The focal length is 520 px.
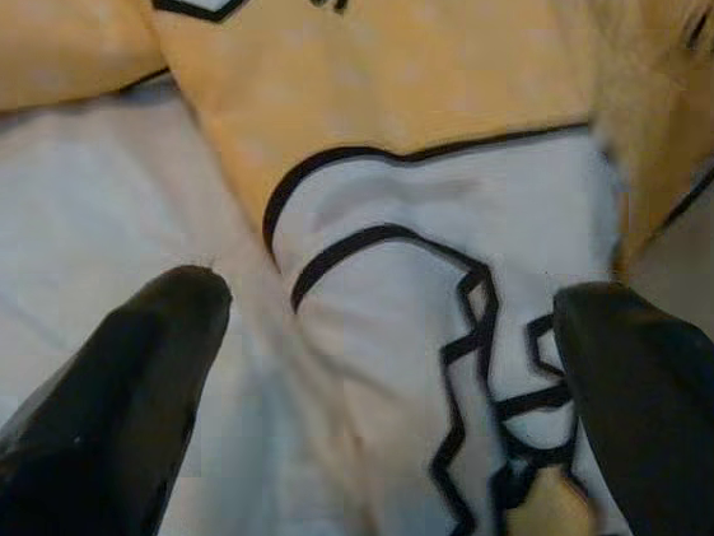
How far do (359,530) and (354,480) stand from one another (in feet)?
0.043

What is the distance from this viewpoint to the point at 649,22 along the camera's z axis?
1.096 ft

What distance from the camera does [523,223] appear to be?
180mm

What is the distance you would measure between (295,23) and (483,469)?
15.9cm

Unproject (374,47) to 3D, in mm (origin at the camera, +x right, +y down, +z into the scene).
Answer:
(7, -83, 193)

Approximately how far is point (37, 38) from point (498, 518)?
21.9cm

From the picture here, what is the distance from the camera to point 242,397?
0.149m

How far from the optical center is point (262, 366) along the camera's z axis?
15.3 centimetres

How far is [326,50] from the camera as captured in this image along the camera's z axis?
18.4cm

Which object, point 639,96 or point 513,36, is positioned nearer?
point 513,36

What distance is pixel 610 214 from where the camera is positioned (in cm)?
19.7

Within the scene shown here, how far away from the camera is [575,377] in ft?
0.311

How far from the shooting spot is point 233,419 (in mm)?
146

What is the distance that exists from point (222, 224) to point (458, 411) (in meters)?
0.095

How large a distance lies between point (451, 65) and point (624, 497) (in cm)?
16.1

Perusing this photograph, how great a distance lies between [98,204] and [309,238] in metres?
0.072

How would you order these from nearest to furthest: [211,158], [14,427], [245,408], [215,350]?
[14,427]
[215,350]
[245,408]
[211,158]

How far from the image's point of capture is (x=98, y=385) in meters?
0.063

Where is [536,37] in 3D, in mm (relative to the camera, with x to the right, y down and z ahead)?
(74, -95, 212)

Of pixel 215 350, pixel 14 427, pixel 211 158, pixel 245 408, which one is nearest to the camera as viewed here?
pixel 14 427

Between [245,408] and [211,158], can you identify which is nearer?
[245,408]

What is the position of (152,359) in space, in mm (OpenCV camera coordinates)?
(-27, 12, 69)

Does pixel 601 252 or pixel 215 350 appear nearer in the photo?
pixel 215 350
